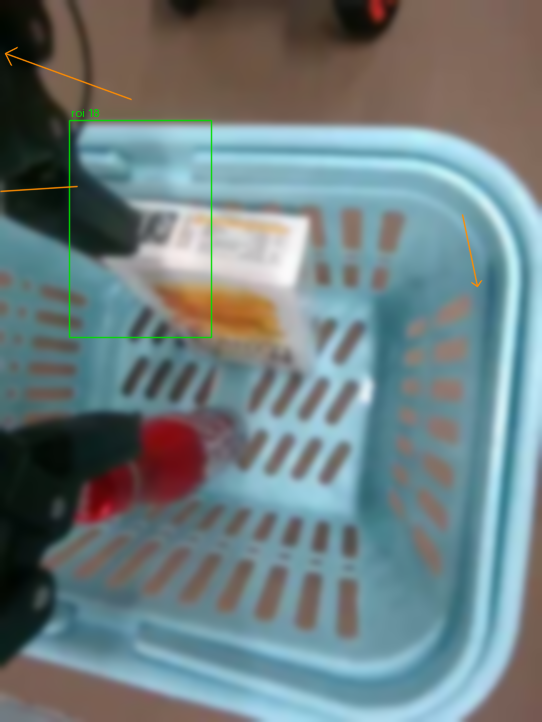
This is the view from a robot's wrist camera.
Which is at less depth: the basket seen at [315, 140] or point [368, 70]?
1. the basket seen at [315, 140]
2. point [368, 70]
1. the basket seen at [315, 140]
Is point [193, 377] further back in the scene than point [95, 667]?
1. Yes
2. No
1. Yes
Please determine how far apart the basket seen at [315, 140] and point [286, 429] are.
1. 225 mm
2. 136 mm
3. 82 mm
1. 225 mm
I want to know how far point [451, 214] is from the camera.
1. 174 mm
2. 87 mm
1. 174 mm
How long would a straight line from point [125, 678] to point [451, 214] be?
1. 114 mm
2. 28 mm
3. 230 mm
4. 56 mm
3. 230 mm
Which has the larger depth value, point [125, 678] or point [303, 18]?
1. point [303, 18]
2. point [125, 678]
1. point [303, 18]
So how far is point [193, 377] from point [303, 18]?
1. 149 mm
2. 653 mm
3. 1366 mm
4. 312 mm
4. 312 mm
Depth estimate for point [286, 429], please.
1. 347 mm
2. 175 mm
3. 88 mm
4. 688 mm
1. 347 mm
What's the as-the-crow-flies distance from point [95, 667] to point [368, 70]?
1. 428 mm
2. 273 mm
1. 428 mm
